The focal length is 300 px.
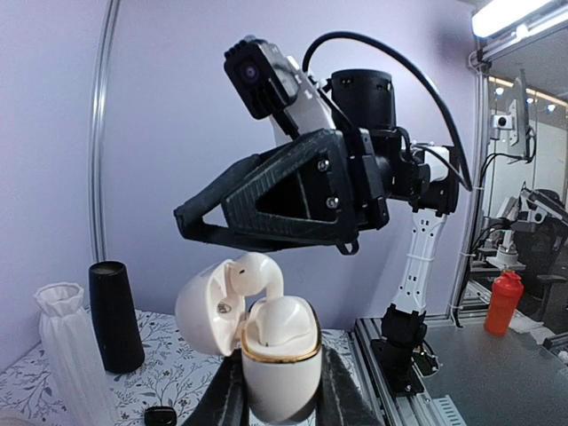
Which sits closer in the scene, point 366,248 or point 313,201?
point 313,201

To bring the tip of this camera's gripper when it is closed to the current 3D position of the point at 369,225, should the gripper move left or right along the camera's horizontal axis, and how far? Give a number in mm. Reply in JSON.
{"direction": "right", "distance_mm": 54}

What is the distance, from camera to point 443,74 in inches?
26.03

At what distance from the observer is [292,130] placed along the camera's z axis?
204 millimetres

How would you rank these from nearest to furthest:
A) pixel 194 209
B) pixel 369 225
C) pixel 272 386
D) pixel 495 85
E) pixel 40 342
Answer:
pixel 272 386 → pixel 194 209 → pixel 369 225 → pixel 40 342 → pixel 495 85

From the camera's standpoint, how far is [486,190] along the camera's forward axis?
69.4 centimetres

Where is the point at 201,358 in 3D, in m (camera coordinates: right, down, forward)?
(-0.166, 0.313, 0.569)

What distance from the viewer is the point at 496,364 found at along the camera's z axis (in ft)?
1.678

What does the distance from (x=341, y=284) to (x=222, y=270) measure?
709 mm

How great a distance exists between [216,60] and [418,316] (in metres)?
0.725

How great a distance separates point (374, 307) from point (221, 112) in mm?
647

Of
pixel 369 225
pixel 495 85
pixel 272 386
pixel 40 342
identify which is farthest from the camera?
pixel 495 85

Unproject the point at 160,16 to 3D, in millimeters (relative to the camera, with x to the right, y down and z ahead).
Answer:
(-330, -525, 665)

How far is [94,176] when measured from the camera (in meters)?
0.717

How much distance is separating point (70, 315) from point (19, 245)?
12.98 inches

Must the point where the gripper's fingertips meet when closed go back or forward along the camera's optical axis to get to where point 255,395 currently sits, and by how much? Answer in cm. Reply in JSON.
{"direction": "back", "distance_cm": 2.4}

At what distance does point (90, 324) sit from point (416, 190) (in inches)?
16.97

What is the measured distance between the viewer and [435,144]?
0.693 meters

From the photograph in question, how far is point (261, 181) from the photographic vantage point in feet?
0.442

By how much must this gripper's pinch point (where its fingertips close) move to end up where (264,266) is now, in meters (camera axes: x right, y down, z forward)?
(-0.006, -0.033, 0.003)

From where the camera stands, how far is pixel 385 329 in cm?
53.0

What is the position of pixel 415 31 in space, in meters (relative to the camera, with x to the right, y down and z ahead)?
(0.352, -0.465, 0.646)

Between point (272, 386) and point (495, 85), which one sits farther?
point (495, 85)

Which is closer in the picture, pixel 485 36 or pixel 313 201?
pixel 313 201

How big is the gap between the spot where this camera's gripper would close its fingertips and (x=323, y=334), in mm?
667

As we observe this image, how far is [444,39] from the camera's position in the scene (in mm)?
644

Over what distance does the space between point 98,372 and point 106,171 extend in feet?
1.885
